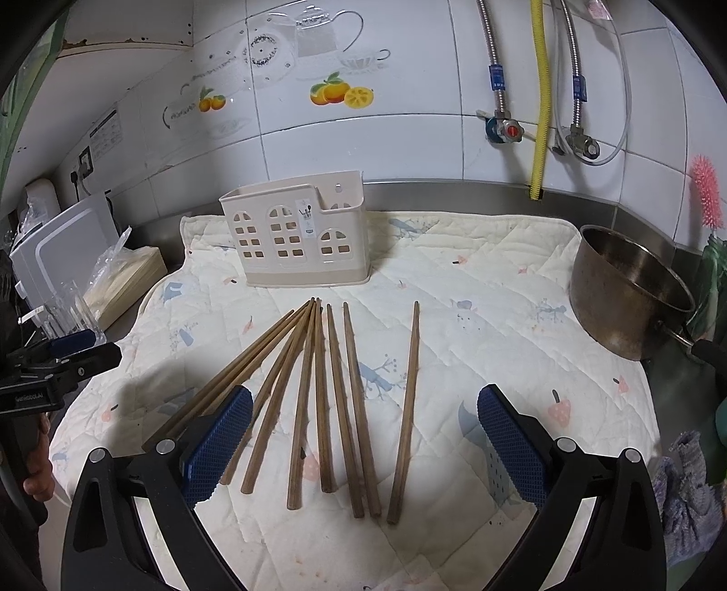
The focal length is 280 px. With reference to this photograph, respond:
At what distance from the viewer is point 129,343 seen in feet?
1.02

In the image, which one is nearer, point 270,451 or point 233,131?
point 270,451

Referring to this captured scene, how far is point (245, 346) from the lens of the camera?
0.974 feet

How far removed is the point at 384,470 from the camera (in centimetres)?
17.3

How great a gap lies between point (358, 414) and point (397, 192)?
32.8 cm

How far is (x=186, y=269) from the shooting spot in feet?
1.53

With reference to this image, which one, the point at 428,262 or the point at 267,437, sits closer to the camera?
the point at 267,437

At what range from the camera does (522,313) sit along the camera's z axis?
29.0 cm

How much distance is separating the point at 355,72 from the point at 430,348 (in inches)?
15.93

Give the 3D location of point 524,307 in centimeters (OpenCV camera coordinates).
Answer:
(19.5, -0.3, 29.8)

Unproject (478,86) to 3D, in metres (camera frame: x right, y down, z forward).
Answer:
(0.171, -0.330, 0.290)

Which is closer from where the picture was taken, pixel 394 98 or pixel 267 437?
pixel 267 437

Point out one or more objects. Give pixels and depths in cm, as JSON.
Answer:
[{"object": "quilted mat", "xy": [477, 327], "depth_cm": 28.3}]

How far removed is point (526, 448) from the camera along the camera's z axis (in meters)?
0.07

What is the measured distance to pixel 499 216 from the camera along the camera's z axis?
38.4 centimetres

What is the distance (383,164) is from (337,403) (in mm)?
357

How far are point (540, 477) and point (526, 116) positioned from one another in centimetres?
46.5

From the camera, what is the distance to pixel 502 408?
88 mm
